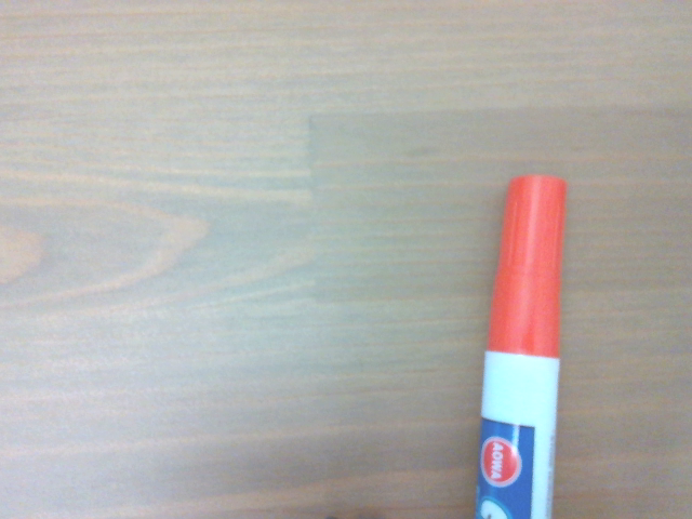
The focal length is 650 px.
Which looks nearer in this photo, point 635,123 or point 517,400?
point 517,400

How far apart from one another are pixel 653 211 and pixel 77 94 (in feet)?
0.47

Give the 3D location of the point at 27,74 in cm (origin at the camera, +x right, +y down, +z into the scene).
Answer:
(-7.7, -4.3, 16.0)

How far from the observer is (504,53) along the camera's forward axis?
0.541 ft

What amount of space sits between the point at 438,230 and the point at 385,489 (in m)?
0.06

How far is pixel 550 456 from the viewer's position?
0.468ft

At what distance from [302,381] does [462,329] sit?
0.132ft

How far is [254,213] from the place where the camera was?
0.16 metres

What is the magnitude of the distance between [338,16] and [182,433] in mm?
108

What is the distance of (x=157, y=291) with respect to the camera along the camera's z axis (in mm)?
156

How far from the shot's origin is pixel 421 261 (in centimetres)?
15.9

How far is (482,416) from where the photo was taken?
149 millimetres

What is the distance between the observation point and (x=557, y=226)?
0.487ft

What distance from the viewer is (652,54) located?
0.17 meters

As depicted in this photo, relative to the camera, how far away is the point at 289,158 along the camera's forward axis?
0.525ft

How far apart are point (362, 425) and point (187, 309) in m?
0.05

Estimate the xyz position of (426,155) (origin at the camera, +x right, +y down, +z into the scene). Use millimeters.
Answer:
(20, -24, 162)

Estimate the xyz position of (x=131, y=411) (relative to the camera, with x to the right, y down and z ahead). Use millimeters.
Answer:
(-50, 37, 153)

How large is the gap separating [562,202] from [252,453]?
0.301 ft
